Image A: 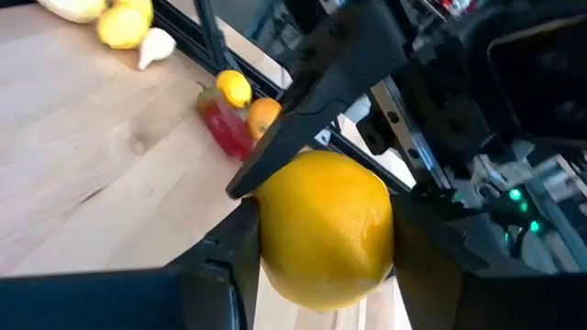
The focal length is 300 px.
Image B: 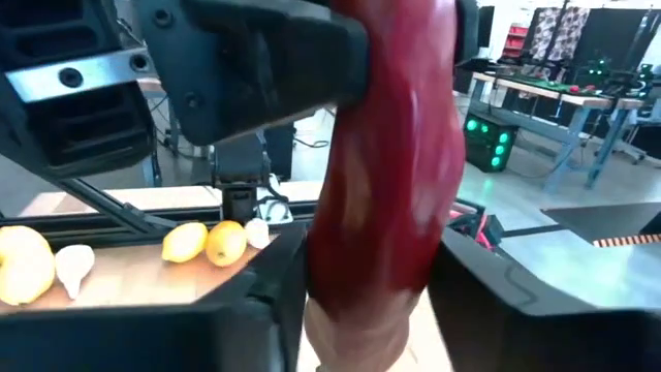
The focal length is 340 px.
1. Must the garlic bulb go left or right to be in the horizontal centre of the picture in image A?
right
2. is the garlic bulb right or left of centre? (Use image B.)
left
